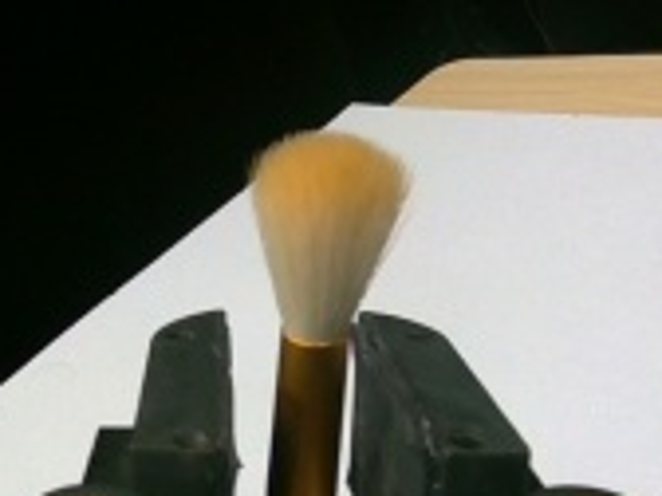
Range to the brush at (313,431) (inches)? 3.6 inches
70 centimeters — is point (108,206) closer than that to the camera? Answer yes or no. No
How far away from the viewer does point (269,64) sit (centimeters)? 149.5 centimeters
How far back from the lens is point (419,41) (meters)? 1.653 meters
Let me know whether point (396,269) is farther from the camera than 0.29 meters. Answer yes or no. Yes
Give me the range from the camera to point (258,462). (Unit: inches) 15.1 inches
